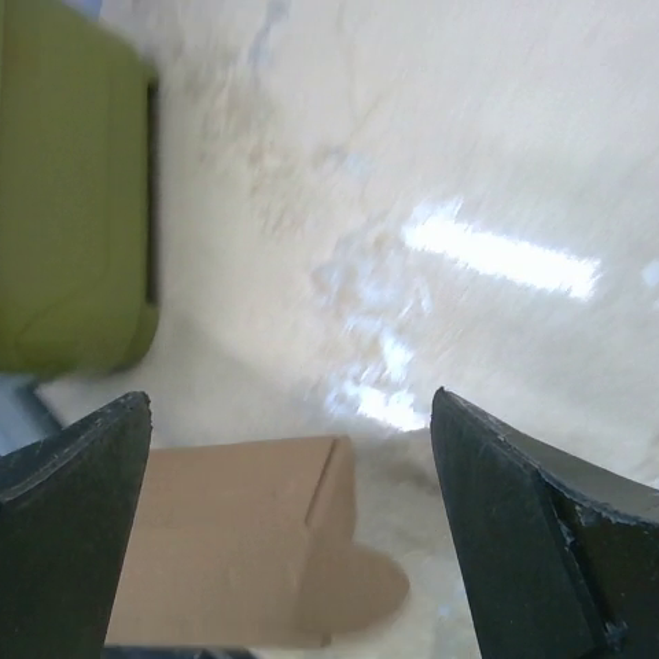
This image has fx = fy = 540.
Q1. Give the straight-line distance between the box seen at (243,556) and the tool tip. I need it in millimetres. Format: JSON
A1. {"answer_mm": 95}

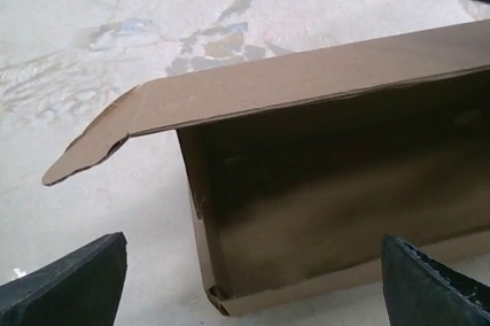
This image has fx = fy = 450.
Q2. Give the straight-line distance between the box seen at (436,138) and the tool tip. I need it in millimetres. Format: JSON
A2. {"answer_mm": 161}

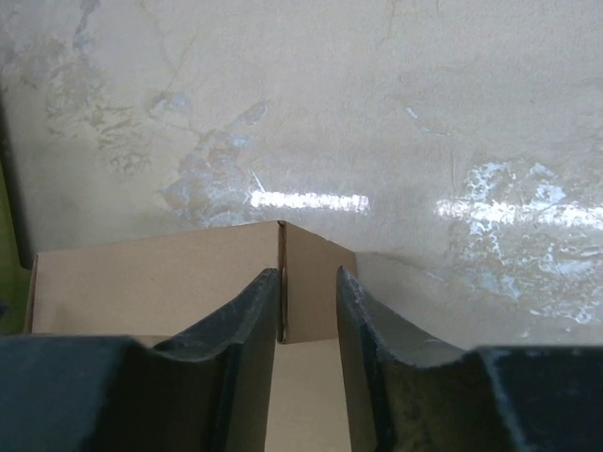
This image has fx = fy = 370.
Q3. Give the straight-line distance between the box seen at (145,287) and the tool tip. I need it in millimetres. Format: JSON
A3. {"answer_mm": 87}

